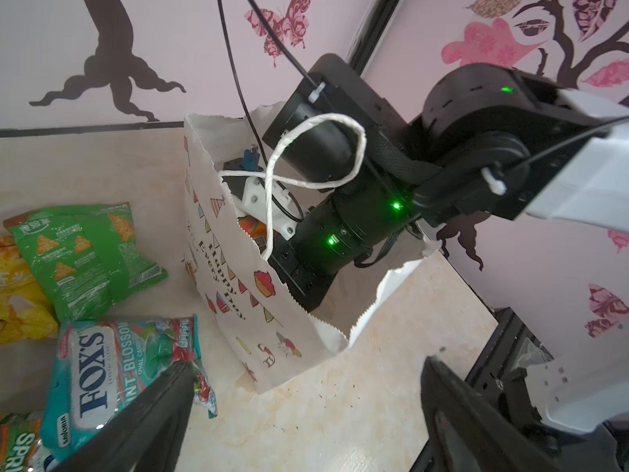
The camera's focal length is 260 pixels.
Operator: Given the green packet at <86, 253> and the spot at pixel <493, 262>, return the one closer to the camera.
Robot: The green packet at <86, 253>.
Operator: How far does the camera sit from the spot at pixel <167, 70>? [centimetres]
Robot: It's about 50.9 cm away.
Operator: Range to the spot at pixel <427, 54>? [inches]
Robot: Depth: 25.9 in.
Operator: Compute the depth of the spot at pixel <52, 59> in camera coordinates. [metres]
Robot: Roughly 0.395 m from the viewpoint.
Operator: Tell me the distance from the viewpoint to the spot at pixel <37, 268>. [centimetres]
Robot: It's 28.6 cm away.
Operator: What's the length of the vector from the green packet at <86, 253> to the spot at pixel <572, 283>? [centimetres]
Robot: It comes to 87.7 cm.
